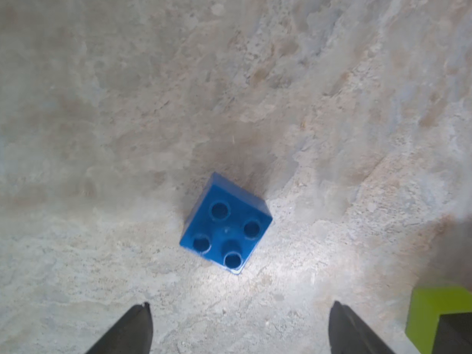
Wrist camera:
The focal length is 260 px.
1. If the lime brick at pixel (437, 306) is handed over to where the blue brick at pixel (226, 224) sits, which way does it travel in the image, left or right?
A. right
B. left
B. left
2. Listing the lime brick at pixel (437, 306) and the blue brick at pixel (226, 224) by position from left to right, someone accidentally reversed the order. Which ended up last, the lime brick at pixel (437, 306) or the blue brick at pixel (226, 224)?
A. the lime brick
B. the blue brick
B. the blue brick
